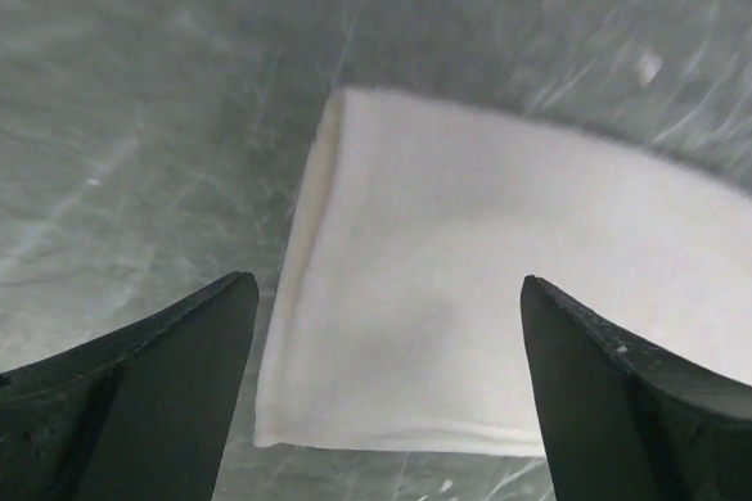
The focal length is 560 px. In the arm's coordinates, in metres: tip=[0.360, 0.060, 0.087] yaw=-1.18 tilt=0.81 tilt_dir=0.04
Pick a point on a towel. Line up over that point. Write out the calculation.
Towel: at (458, 199)
Going straight down, the gripper lands at: (327, 236)
Error right in the picture: about 0.058 m
Error up in the picture: about 0.014 m
Picture right, in the arm's axes = (cos(yaw), sin(yaw)) = (cos(-1.18), sin(-1.18)) = (0.381, -0.925)
Picture up, in the arm's axes = (-sin(yaw), cos(yaw)) = (0.925, 0.381)
Move = error right * picture right + error up * picture up = 0.058 * (0.381, -0.925) + 0.014 * (0.925, 0.381) = (0.035, -0.048) m
Target = tip + move = (0.360, 0.060) + (0.035, -0.048) = (0.395, 0.012) m
Length of the move = sqrt(0.035^2 + (-0.048)^2) = 0.059 m
Already lined up (within 0.02 m)? 0.059 >= 0.02, so no
